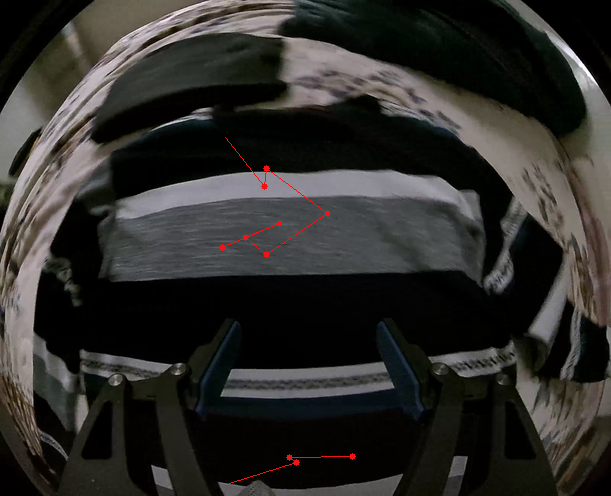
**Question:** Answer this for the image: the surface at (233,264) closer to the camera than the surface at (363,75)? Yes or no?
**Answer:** yes

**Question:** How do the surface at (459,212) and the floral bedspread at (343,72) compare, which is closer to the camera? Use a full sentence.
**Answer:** Between the floral bedspread at (343,72) and the surface at (459,212), the nearer to the camera turns out to be the surface at (459,212).

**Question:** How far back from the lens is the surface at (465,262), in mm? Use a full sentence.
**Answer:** The range from the camera to the surface at (465,262) is 207 millimeters.

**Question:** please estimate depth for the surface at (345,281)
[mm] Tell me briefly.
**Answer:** The depth at the surface at (345,281) is 197 millimeters.

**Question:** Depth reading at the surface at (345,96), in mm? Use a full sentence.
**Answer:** The photo places the surface at (345,96) at a depth of 258 millimeters.

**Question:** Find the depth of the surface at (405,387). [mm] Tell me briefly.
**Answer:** The surface at (405,387) sits 75 millimeters from the camera.

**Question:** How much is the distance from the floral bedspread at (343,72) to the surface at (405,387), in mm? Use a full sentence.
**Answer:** The vector from the floral bedspread at (343,72) to the surface at (405,387) has a length of 402 millimeters.

